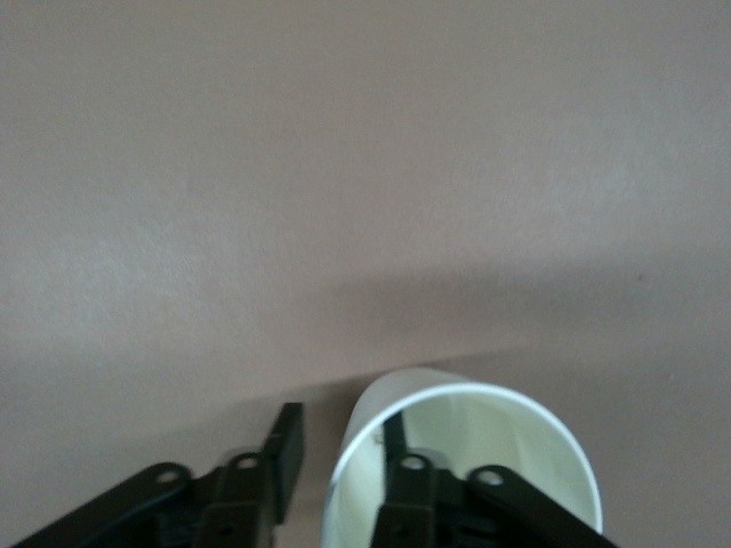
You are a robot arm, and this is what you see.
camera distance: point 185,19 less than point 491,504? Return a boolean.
False
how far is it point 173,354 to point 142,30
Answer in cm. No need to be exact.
14 centimetres
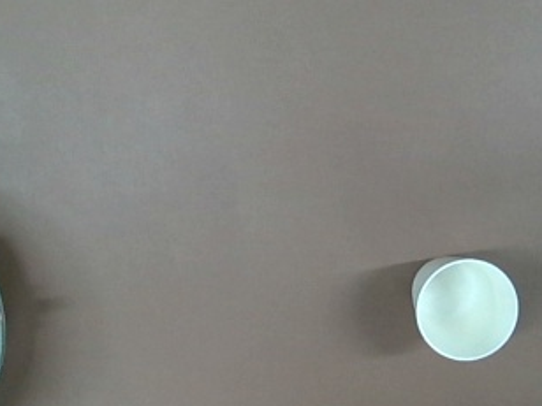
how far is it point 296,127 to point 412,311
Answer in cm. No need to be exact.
19 centimetres
